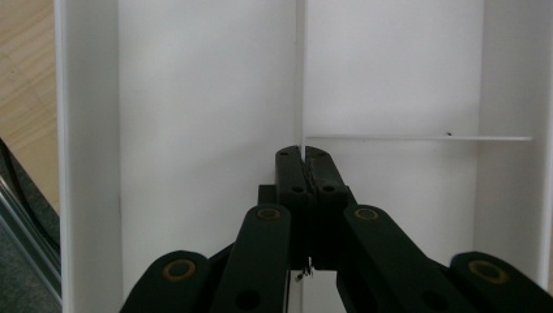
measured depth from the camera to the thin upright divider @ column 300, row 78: 6.1in
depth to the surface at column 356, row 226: 2.7in
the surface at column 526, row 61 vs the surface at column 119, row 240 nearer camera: The surface at column 526, row 61
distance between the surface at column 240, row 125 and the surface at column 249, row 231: 4.4in
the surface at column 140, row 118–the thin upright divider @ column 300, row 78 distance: 3.9in
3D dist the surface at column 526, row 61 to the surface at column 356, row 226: 5.5in
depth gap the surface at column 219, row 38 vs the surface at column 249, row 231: 3.9in
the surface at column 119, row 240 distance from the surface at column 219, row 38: 5.5in
